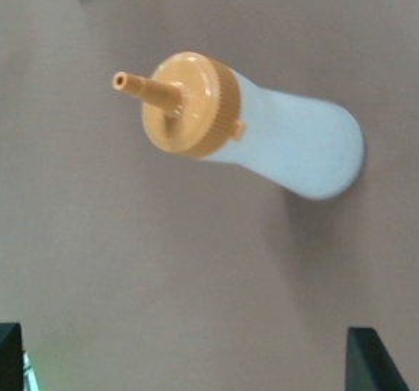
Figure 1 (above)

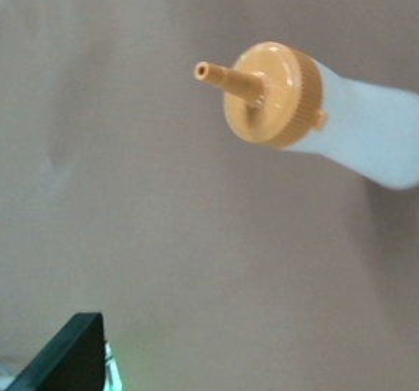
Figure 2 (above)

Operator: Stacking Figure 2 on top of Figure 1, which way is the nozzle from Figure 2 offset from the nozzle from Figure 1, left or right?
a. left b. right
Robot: b
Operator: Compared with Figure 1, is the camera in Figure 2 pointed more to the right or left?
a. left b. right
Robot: a
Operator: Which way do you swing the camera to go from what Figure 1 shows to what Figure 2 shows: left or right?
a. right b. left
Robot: b
